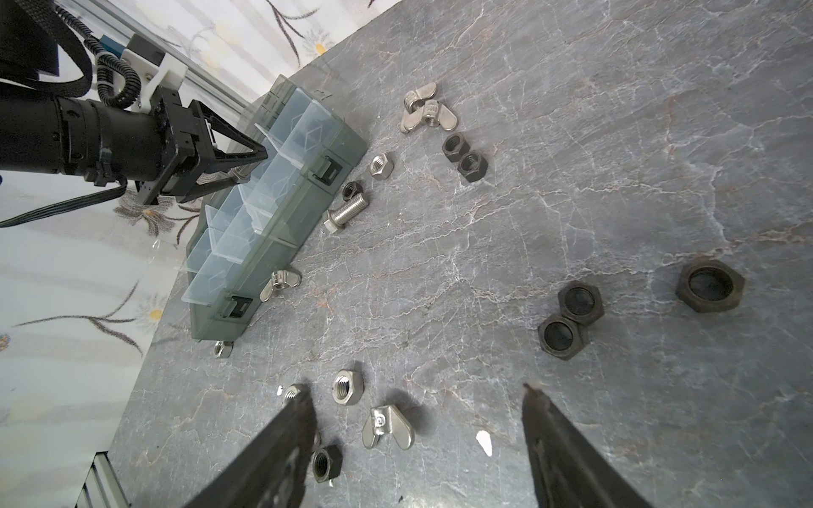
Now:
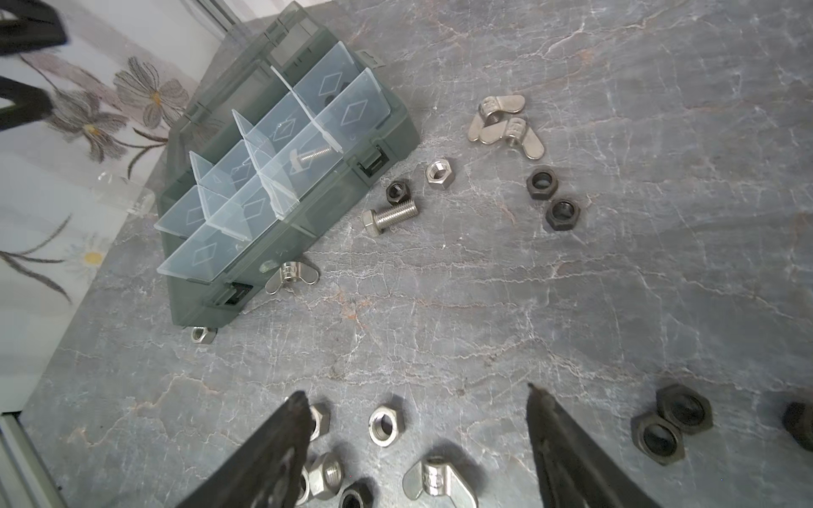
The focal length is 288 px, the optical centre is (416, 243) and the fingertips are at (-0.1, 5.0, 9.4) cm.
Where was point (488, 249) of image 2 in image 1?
[420, 216]
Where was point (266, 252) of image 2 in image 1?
[258, 266]
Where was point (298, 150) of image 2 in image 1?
[275, 179]
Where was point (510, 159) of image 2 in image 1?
[434, 137]
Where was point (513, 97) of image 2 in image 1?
[428, 85]
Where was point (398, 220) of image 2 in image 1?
[353, 214]
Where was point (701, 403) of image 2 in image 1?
[590, 292]
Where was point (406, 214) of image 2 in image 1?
[358, 207]
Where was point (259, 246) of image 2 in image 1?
[250, 262]
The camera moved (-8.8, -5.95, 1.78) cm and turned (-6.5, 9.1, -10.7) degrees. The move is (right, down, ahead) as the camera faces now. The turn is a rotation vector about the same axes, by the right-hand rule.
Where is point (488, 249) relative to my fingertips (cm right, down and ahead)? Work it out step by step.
Same point in image 1: (420, 216)
Lens distortion: small
Corrected for the turn = (420, 216) rotated by (6.5, -9.1, 10.7) degrees = (382, 179)
Disparity in x = 382 - 488 = -106 px
Pixels from centre = 382 - 416 = -34 px
Depth = (focal length * move right - pixels from centre * move ahead) / disparity = (288 * (-8.8) - (-34) * 1.78) / (-106) = (-2534.4 - (-60.52)) / (-106) = -2473.88 / (-106) = 23.3 cm
Right of the camera = (x - centre x) * depth / focal length = (488 - 416) * 23.3 / 288 = 5.8 cm
Down from the camera = (y - centre y) * depth / focal length = (249 - 243) * 23.3 / 288 = 0.5 cm
From the fingertips = (right, down, depth) - fingertips = (5.8, 0.5, 23.3) - (-0.1, 5.0, 9.4) = (5.9, -4.5, 13.9) cm
Between the fingers? no
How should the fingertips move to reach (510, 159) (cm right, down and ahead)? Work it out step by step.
Same point in image 1: (434, 137)
Lens distortion: small
Corrected for the turn = (434, 137) rotated by (6.5, -9.1, 10.7) degrees = (412, 100)
Disparity in x = 412 - 510 = -98 px
Pixels from centre = 412 - 416 = -4 px
Depth = (focal length * move right - pixels from centre * move ahead) / disparity = (288 * (-8.8) - (-4) * 1.78) / (-98) = (-2534.4 - (-7.12)) / (-98) = -2527.28 / (-98) = 25.8 cm
Right of the camera: about 8.4 cm
Down from the camera: about -7.0 cm
From the fingertips = (right, down, depth) - fingertips = (8.4, -7.0, 25.8) - (-0.1, 5.0, 9.4) = (8.5, -12.0, 16.4) cm
Between the fingers? no
